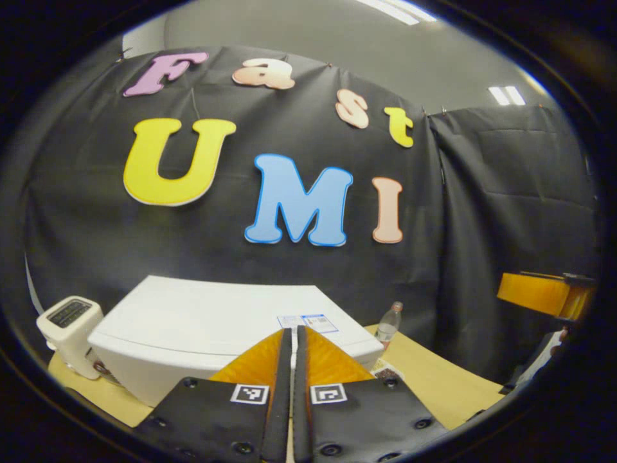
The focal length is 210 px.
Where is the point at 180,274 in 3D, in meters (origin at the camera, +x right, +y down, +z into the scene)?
(-0.365, 0.141, 0.497)

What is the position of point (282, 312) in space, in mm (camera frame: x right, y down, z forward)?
(-45, 165, 342)

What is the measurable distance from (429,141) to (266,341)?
4.386 ft

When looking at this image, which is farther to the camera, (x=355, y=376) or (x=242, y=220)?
(x=242, y=220)

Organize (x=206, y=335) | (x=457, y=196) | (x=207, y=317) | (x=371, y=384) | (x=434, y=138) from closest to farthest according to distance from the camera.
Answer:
(x=371, y=384) < (x=206, y=335) < (x=207, y=317) < (x=457, y=196) < (x=434, y=138)

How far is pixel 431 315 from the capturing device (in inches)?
34.02

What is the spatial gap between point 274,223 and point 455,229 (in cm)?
87.4

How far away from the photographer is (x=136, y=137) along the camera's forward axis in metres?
0.405

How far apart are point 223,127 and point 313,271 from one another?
0.616 m

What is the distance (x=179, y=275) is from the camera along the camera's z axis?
0.496 m

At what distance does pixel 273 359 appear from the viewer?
3.70 inches

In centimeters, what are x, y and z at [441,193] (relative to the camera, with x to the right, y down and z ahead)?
(72.4, -23.7, 93.0)

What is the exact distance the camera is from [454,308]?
2.474 feet

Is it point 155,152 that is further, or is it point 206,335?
point 155,152

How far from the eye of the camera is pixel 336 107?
0.720 metres

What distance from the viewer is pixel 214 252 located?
54.2 cm

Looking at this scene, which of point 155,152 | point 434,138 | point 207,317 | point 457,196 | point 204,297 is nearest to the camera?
point 207,317

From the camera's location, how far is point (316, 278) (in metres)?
0.677

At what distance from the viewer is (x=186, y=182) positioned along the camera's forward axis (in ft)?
1.603

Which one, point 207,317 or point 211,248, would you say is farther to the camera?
point 211,248

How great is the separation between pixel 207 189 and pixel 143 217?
21.6cm

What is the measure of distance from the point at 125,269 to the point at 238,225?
0.390 metres

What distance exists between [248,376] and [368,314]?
80.7 centimetres
